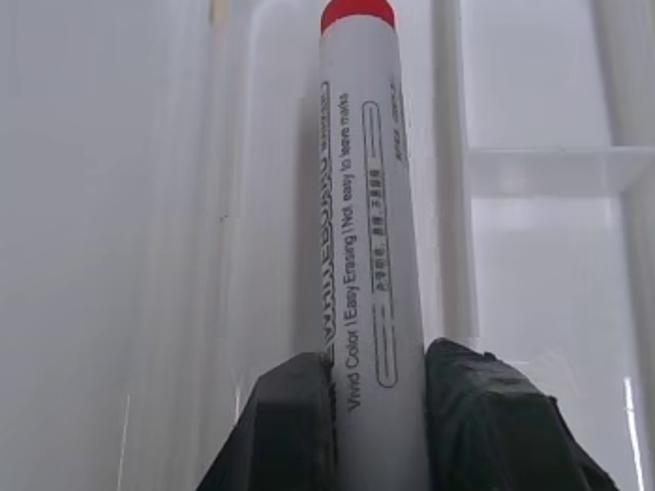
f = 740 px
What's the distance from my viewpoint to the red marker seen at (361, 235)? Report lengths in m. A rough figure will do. 0.11
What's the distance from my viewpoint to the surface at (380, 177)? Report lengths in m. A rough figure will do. 0.11
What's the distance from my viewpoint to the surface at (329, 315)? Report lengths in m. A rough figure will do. 0.10
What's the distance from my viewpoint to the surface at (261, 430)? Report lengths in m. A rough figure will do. 0.07
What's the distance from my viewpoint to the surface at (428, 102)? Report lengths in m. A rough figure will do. 0.16
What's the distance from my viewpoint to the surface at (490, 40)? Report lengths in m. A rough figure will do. 0.16
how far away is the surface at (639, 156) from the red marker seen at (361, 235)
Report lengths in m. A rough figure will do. 0.07
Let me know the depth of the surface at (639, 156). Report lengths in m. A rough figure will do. 0.15
